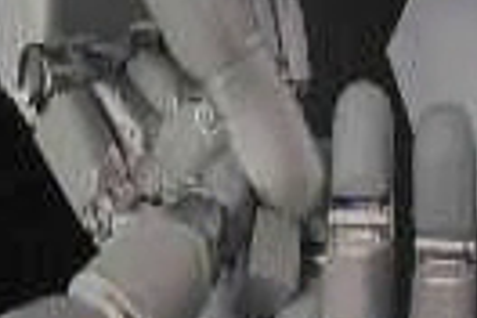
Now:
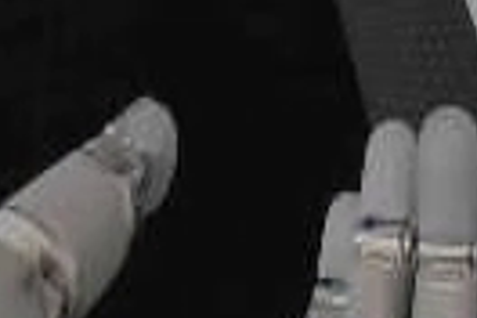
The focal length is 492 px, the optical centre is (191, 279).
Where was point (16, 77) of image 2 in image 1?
[7, 254]
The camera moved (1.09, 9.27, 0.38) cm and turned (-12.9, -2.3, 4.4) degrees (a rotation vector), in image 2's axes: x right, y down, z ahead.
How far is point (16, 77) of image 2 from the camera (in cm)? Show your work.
Same point in image 1: (7, 254)
Lens distortion: too large to triangulate
Depth by eye ≈ 84.3 cm
